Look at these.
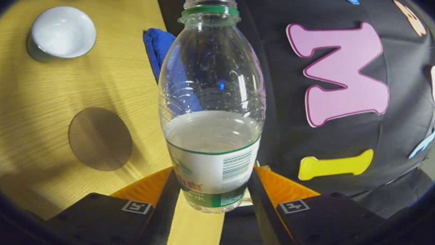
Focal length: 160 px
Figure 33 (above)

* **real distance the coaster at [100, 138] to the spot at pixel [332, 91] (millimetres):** 578
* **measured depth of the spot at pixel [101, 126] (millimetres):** 172
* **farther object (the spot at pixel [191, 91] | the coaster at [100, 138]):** coaster at [100, 138]
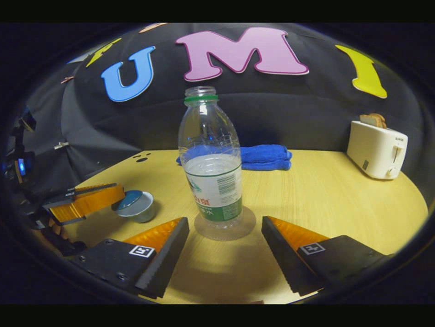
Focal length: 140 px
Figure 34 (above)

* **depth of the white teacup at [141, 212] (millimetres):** 189
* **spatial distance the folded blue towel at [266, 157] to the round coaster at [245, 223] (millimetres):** 246
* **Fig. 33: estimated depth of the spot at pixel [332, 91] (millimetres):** 387
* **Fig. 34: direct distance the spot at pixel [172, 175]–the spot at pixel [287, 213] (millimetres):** 326
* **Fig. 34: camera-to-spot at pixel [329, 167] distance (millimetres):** 312
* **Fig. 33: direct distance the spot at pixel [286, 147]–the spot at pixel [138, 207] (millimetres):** 537
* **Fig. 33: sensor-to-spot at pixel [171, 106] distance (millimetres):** 85
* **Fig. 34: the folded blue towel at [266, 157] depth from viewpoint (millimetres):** 379
